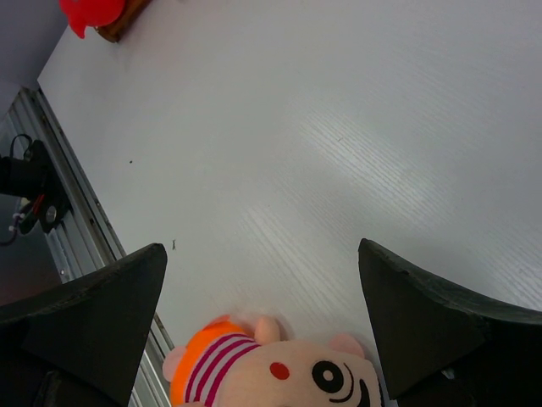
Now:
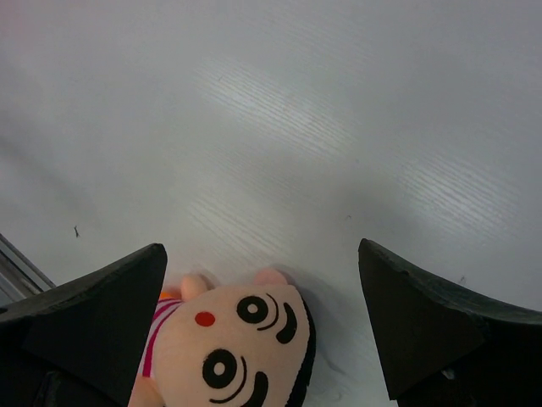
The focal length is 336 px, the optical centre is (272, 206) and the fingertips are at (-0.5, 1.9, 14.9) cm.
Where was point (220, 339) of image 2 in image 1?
[291, 397]
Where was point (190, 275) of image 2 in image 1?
[267, 318]
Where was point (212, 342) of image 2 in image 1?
[282, 397]
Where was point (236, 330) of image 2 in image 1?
[308, 393]
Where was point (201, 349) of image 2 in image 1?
[271, 401]
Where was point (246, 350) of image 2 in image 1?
out of view
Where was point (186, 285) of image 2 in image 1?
[262, 326]
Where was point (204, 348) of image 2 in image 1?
[274, 401]
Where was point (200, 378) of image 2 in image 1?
out of view
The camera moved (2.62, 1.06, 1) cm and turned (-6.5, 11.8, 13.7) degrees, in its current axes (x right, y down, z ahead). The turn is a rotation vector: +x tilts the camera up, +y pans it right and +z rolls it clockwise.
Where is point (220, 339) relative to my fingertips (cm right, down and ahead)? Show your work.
Match in image 1: (291, 397)
Lens distortion: small
With the camera's turn undone = (291, 397) rotated by (6.5, -11.8, -13.7) degrees = (261, 348)
Disparity in x = 261 − 220 = 41 px
Pixels from centre = 261 − 272 = -11 px
Depth = (focal length × move right − pixels from centre × move ahead) / disparity = (336 × 2.62 − (-11) × 1) / 41 = (880.32 − (-11)) / 41 = 891.32 / 41 = 21.7 cm
Right of the camera = (x − centre x) × depth / focal length = (220 − 272) × 21.7 / 336 = -3.4 cm
Down from the camera = (y − centre y) × depth / focal length = (339 − 206) × 21.7 / 336 = 8.6 cm
Offset = (right, down, depth) − fingertips = (-3.4, 8.6, 21.7) − (-0.5, 1.9, 14.9) = (-2.9, 6.7, 6.8) cm
Between the fingers? no
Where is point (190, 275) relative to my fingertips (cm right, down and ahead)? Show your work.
Match in image 1: (267, 318)
Lens distortion: small
With the camera's turn undone = (267, 318) rotated by (6.5, -11.8, -13.7) degrees = (221, 285)
Disparity in x = 221 − 190 = 31 px
Pixels from centre = 221 − 272 = -51 px
Depth = (focal length × move right − pixels from centre × move ahead) / disparity = (336 × 2.62 − (-51) × 1) / 31 = (880.32 − (-51)) / 31 = 931.32 / 31 = 30.0 cm
Right of the camera = (x − centre x) × depth / focal length = (190 − 272) × 30.0 / 336 = -7.3 cm
Down from the camera = (y − centre y) × depth / focal length = (275 − 206) × 30.0 / 336 = 6.2 cm
Offset = (right, down, depth) − fingertips = (-7.3, 6.2, 30.0) − (-0.5, 1.9, 14.9) = (-6.8, 4.3, 15.1) cm
Between the fingers? no
